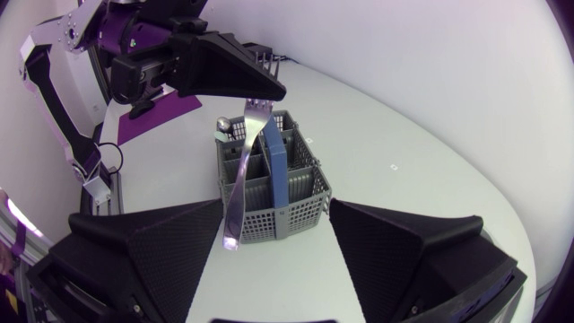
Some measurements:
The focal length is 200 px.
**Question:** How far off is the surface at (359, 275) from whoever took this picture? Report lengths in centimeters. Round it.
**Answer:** 7 cm

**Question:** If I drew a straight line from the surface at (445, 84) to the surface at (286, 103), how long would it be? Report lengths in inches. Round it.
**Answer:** 21 in

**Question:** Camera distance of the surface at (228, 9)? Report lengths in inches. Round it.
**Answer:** 51 in

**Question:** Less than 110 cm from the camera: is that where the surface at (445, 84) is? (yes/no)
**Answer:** Yes

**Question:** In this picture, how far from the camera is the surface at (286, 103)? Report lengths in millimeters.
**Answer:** 674 mm

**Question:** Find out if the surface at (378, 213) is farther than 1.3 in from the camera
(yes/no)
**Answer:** Yes

